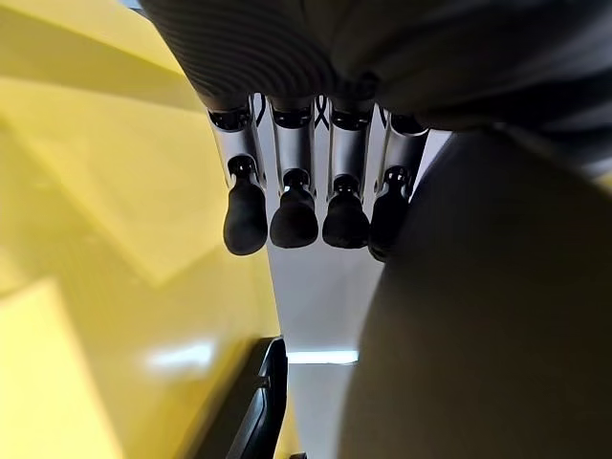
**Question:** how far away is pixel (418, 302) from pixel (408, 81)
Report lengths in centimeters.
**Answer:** 5.6 cm

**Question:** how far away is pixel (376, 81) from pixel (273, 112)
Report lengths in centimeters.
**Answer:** 6.2 cm

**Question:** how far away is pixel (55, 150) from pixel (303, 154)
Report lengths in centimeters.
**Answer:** 15.1 cm

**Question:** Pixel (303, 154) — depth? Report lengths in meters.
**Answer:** 0.120 m

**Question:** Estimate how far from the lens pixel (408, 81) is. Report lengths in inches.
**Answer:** 2.4 in

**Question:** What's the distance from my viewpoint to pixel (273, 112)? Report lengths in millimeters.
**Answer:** 118 mm

